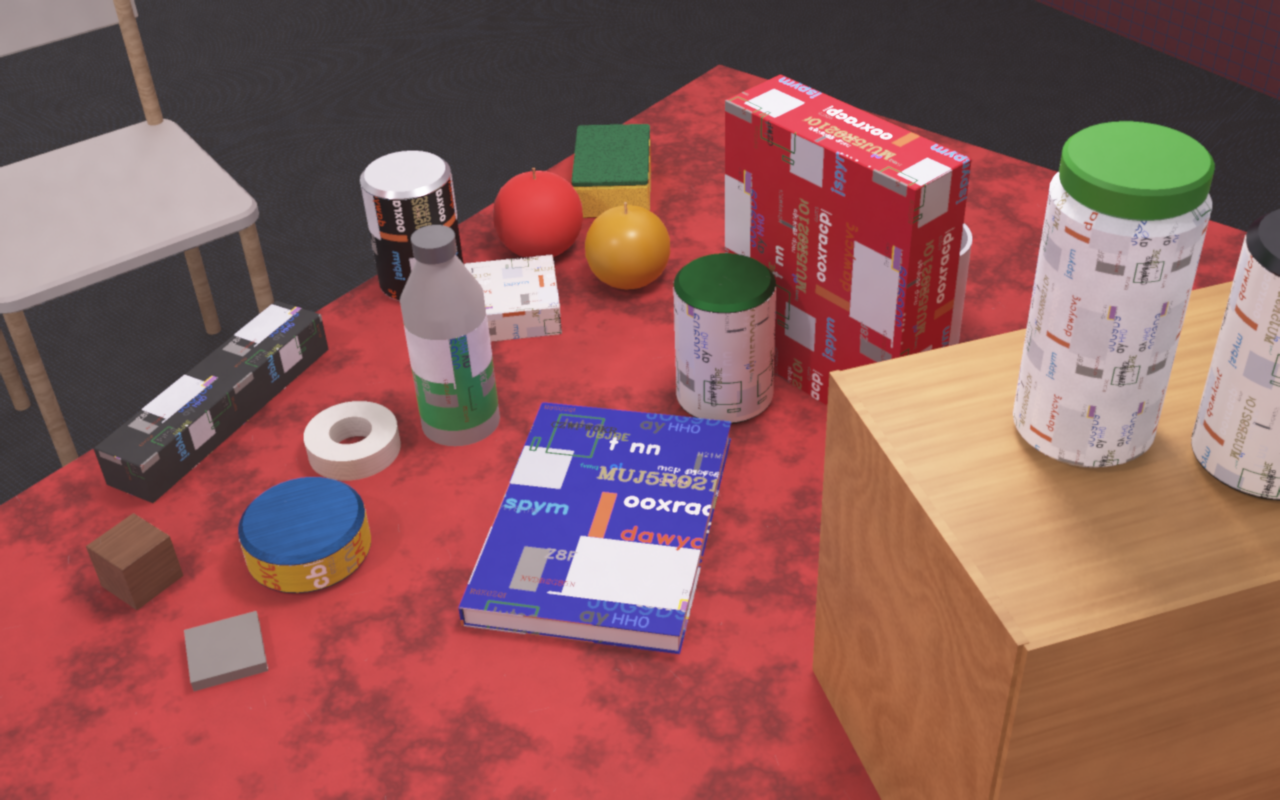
Of the jar seen at (1111, 291) and the bottle seen at (448, 342), the one sitting further away is the bottle.
The distance from the box seen at (843, 228) to the jar seen at (1111, 291) is 0.384 metres.
Relative to the camera, the box seen at (843, 228) sits at a depth of 0.976 metres.
